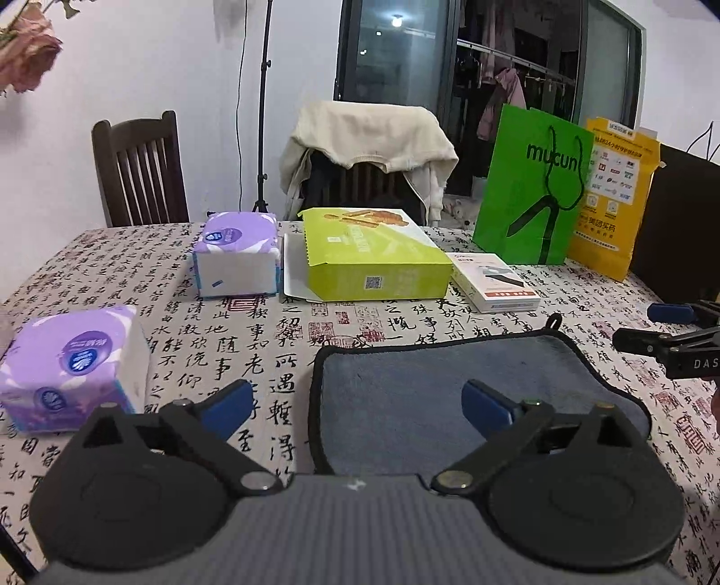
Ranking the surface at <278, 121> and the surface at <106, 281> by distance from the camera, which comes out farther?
surface at <278, 121>
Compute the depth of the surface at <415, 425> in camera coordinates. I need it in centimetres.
23.8
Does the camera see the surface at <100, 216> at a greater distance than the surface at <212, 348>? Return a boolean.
True
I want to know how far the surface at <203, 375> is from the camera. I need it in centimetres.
26.9
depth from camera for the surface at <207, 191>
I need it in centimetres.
125.8
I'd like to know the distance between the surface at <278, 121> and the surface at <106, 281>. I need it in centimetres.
137.1
